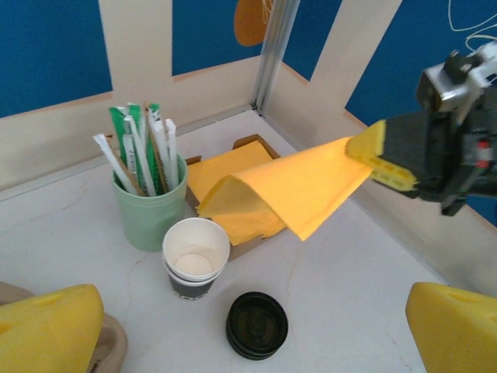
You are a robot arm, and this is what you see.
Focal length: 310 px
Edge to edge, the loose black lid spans 3.5 inches.
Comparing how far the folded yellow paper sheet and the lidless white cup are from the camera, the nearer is the folded yellow paper sheet.
